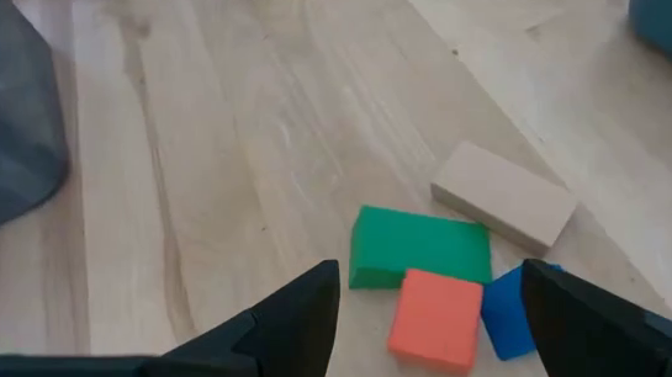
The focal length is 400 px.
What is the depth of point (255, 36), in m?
0.279
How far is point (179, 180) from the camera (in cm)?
22.5
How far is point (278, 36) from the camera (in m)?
0.276
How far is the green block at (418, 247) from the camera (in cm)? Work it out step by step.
Physical size ≈ 6.1 cm
Opposite edges: (352, 247), (488, 247)
Size in the image = 488 − 352 = 136 px
Distance = focal length × physical size / size in the image = 400 × 6.1 / 136 = 17.9 cm
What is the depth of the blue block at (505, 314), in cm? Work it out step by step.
Physical size ≈ 3.1 cm
Opposite edges: (499, 277), (512, 357)
Size in the image = √((512 − 499)² + (357 − 277)²) = 81 px
Distance = focal length × physical size / size in the image = 400 × 3.1 / 81 = 15.3 cm
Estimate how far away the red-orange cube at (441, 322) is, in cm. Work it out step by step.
Physical size ≈ 2.9 cm
Opposite edges: (396, 312), (477, 331)
Size in the image = √((477 − 396)² + (331 − 312)²) = 83 px
Distance = focal length × physical size / size in the image = 400 × 2.9 / 83 = 14.0 cm
